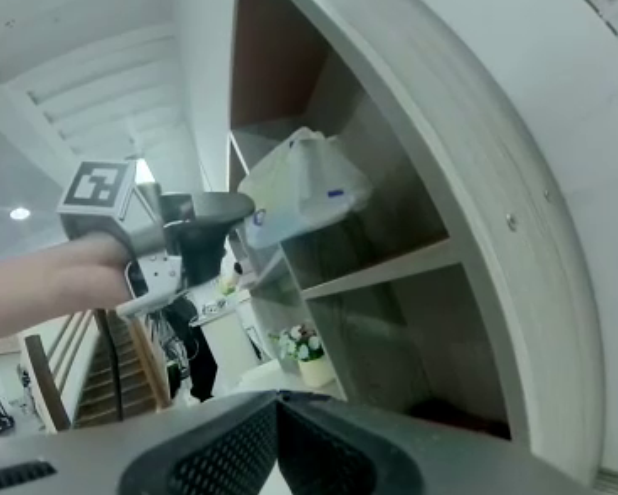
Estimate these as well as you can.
Estimate the distance from the camera to the shelf at (411, 91). Give it in meters. Use a full sentence.
Answer:
From the viewpoint of this photo, the shelf at (411, 91) is 0.11 meters away.
